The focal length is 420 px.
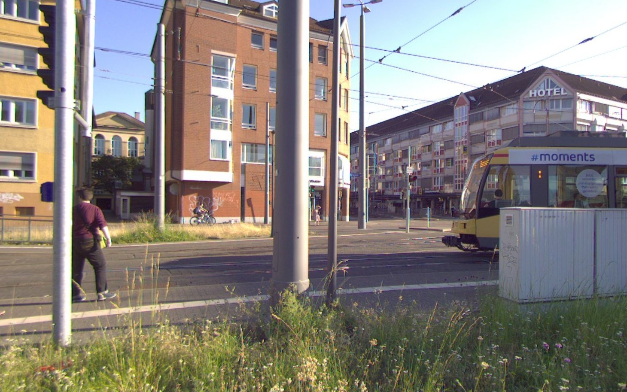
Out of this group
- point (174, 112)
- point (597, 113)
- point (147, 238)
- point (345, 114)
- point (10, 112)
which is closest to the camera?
point (147, 238)

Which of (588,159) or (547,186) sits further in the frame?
(547,186)

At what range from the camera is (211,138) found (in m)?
34.5

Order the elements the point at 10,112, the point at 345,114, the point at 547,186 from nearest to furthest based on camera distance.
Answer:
the point at 547,186 < the point at 10,112 < the point at 345,114

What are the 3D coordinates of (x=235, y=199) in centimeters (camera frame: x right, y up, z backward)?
(-647, -24, -3591)

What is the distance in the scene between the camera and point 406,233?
19.6 m

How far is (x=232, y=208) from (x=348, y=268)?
2820cm

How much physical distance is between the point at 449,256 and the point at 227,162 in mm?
26407

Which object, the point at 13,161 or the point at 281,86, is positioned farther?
the point at 13,161

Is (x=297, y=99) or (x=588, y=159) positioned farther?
(x=588, y=159)

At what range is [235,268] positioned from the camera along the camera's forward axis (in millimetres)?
9156

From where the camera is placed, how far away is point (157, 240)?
16037 mm

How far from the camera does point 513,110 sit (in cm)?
5739

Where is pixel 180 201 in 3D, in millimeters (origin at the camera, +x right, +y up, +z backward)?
(-10360, -413, -34063)

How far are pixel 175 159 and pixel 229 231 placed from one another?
1598 centimetres

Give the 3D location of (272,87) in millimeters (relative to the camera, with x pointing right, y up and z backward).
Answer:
(-423, 1094, -4483)

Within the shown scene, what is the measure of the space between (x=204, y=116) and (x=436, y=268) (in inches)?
1121

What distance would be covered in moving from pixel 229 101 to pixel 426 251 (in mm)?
26897

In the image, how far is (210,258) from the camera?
1063cm

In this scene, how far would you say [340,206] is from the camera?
144ft

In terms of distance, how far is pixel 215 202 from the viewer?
3529cm

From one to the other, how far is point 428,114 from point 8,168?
65.9 m

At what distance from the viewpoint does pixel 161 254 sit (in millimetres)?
11422
